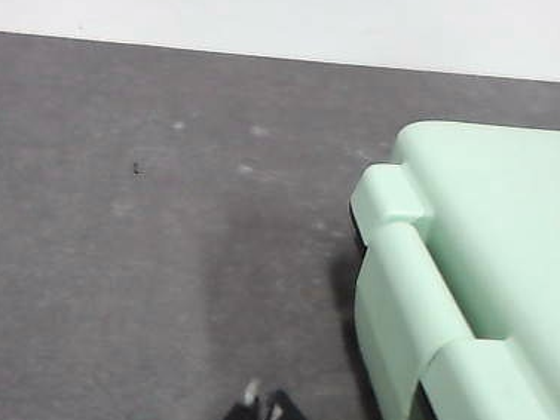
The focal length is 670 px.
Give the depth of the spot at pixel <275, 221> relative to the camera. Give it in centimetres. About 41.5 centimetres
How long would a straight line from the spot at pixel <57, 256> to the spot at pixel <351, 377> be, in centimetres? About 16.6 centimetres
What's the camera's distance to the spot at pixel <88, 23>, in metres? About 0.672 metres
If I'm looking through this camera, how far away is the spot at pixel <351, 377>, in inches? About 11.9 inches
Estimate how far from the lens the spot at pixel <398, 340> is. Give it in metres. About 0.243 metres
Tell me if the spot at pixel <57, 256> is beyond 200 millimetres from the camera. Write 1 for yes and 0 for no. 1
